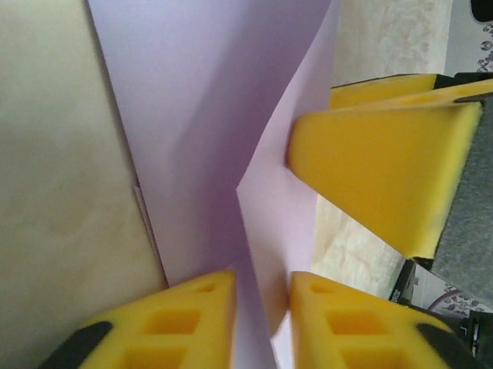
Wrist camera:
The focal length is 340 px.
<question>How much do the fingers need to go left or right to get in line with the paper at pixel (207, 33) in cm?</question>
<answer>left: 1.4 cm</answer>
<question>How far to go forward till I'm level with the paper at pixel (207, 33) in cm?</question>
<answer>~1.9 cm</answer>
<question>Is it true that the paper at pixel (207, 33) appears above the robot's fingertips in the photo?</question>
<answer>yes</answer>
